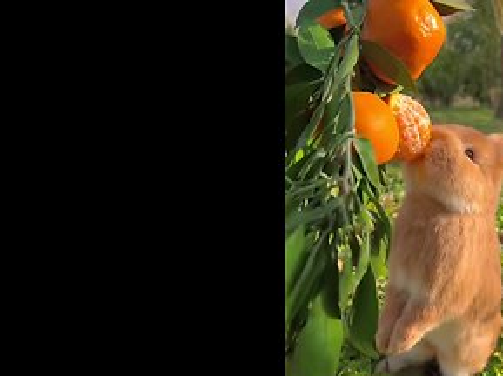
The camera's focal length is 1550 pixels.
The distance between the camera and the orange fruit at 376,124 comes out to 41.8 in.
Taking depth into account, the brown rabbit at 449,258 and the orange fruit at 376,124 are 5.3 in apart.
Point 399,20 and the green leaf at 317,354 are 9.4 in apart.
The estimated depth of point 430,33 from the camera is 43.1 in.
